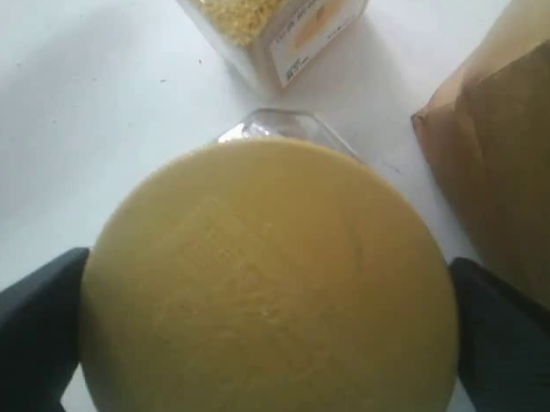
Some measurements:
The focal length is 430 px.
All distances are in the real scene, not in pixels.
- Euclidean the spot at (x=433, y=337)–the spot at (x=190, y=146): 20.1 cm.
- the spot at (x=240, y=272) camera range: 8.2 cm.
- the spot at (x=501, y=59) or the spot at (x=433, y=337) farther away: The spot at (x=501, y=59).
